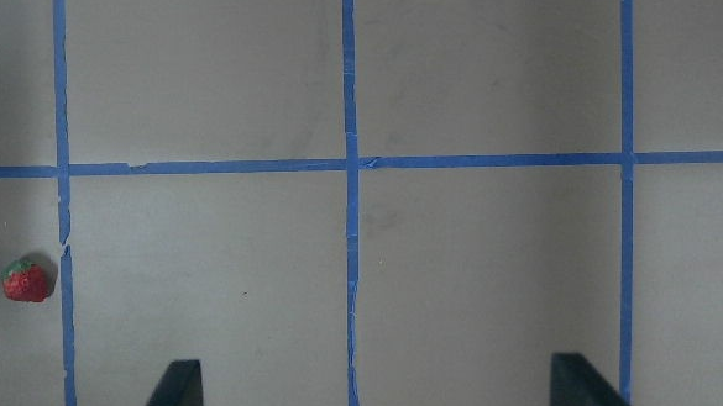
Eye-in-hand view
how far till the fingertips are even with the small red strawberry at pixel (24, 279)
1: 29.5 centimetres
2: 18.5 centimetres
1

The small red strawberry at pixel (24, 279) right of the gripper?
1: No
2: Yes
1

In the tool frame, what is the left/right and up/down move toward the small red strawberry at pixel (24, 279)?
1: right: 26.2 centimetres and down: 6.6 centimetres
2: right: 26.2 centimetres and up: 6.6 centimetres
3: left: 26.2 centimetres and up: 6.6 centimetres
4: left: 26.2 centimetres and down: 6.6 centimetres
4

